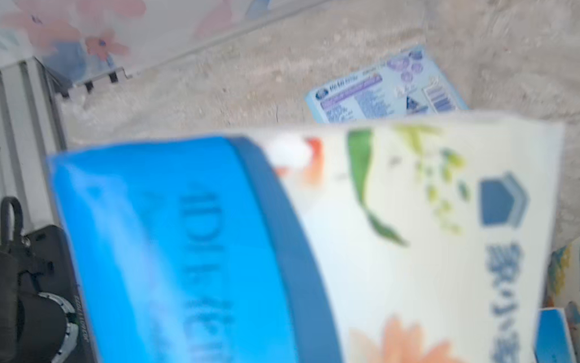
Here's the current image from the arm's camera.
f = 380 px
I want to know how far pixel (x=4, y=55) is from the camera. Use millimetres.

502 millimetres

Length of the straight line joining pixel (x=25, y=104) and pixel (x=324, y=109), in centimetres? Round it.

34 centimetres

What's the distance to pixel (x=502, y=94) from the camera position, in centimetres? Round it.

42 centimetres

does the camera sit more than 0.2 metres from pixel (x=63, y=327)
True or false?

true

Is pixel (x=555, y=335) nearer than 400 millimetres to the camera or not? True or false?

true

